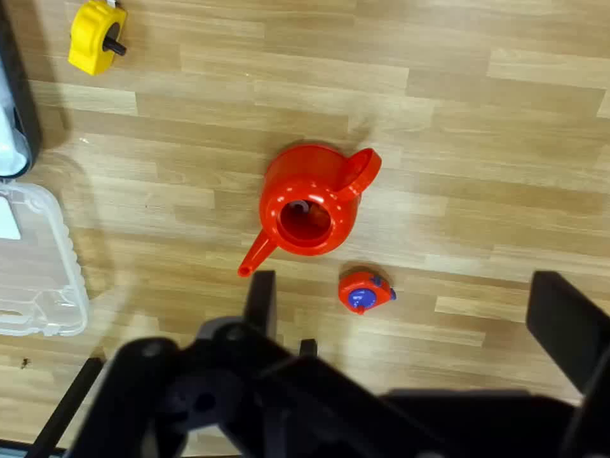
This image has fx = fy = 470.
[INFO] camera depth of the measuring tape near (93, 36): 43 cm
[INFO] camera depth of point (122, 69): 50 cm
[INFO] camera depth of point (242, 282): 64 cm
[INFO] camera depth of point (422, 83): 46 cm
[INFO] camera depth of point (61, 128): 54 cm
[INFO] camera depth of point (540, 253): 55 cm
